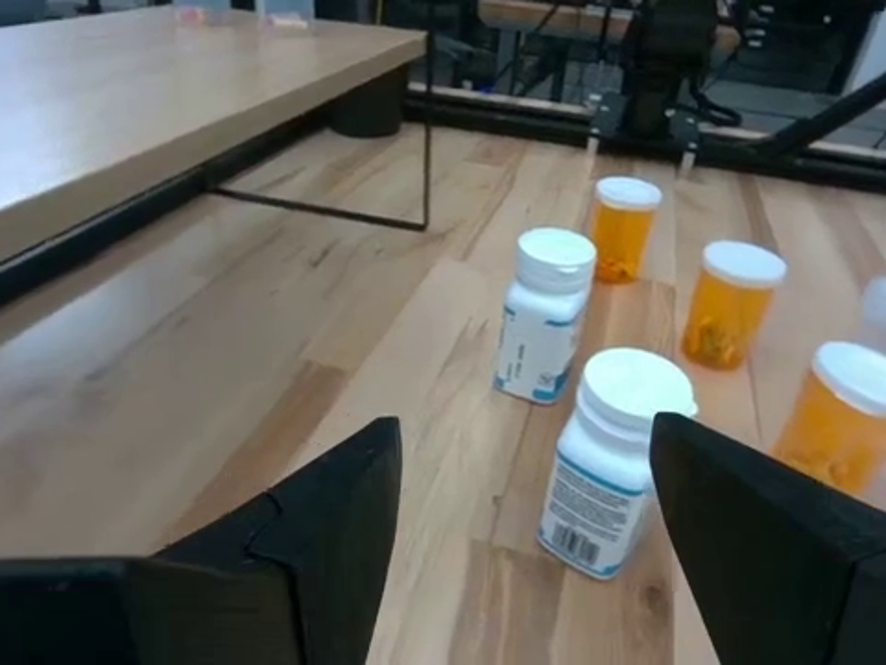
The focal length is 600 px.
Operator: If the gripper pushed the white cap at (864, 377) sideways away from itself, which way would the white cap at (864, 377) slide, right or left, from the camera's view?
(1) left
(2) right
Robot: (2)
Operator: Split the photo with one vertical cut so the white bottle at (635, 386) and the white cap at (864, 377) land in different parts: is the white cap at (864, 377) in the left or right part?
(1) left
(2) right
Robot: (2)
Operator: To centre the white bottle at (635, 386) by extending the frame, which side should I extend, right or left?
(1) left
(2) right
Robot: (2)
